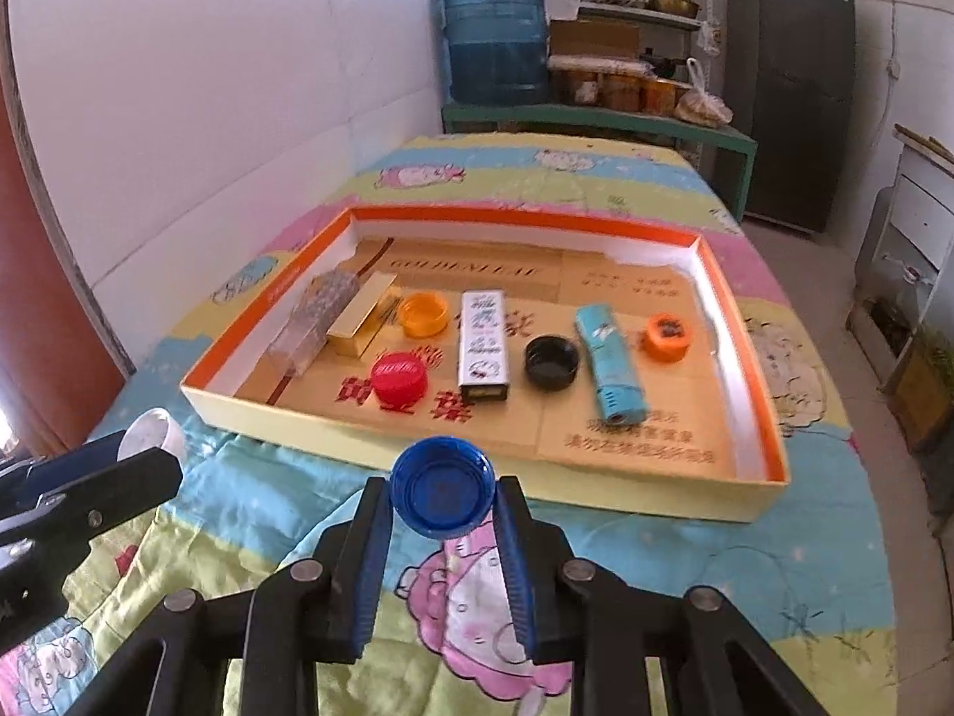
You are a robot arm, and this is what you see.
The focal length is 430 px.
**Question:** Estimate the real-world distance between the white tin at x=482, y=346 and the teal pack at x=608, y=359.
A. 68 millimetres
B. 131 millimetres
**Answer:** A

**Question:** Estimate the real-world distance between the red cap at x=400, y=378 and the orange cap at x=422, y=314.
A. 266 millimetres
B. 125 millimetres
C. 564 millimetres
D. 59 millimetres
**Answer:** D

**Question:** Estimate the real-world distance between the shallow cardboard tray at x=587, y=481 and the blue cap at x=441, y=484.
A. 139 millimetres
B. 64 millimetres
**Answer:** B

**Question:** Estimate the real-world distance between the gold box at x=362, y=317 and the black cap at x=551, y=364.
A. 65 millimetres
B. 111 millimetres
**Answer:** B

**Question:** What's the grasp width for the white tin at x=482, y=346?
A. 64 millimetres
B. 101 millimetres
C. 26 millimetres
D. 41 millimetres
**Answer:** C

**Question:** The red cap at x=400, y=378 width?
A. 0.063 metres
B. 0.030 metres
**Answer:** B

